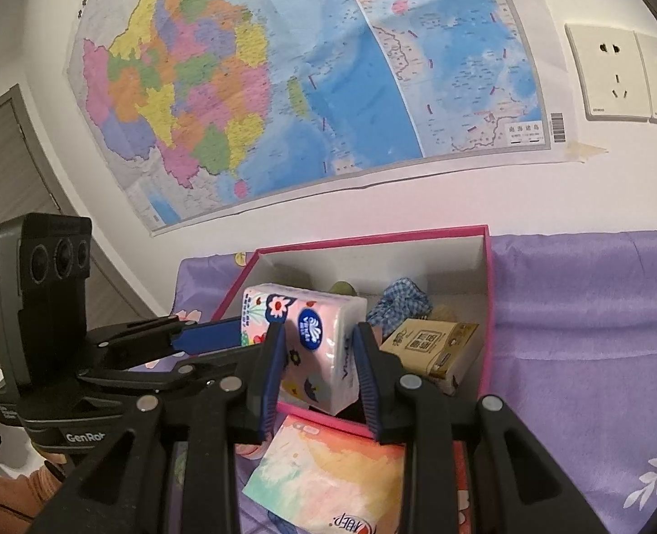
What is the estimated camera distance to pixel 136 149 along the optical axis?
18.20 inches

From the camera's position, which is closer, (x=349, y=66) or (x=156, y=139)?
(x=349, y=66)

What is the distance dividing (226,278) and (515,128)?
1.749 feet

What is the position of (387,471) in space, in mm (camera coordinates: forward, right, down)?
(149, 41, 139)

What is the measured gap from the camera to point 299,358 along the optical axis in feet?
0.40

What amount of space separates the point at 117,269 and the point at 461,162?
1594 millimetres

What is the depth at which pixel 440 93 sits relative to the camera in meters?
0.20

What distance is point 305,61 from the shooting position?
0.23m

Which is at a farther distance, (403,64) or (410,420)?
(403,64)

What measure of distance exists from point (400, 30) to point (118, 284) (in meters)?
1.61

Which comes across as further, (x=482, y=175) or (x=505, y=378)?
(x=482, y=175)

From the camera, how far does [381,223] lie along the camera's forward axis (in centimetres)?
33.9

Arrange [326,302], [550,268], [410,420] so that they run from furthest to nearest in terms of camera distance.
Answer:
[550,268] → [326,302] → [410,420]

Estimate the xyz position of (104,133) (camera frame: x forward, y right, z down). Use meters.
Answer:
(0.478, -0.570, -0.341)

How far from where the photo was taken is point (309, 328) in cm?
12.2

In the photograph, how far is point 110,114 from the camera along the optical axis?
0.42 m

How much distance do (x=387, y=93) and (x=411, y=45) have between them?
0.06 metres

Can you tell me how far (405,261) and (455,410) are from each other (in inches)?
8.71

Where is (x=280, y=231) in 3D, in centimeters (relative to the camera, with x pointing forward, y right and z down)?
(43.6, -7.5, -5.7)

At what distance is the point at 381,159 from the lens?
27.6 cm

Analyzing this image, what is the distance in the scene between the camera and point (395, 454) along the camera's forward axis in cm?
15.8

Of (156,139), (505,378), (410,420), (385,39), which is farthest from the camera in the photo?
(156,139)

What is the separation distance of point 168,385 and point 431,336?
0.583ft
